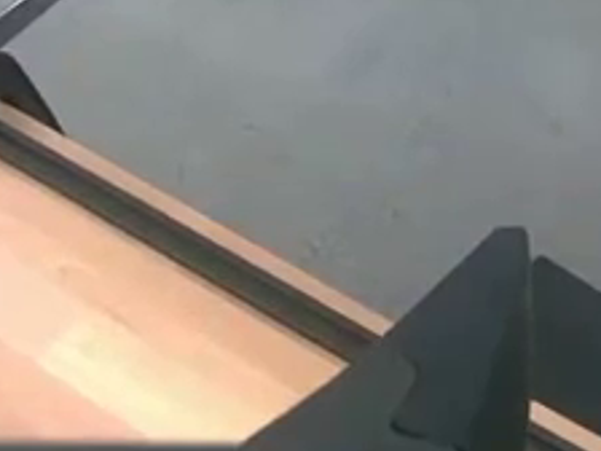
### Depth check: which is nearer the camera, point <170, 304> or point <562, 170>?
point <170, 304>

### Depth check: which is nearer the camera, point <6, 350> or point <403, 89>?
point <6, 350>

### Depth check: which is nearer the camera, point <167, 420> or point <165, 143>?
point <167, 420>

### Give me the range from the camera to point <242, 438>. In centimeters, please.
56.5 centimeters

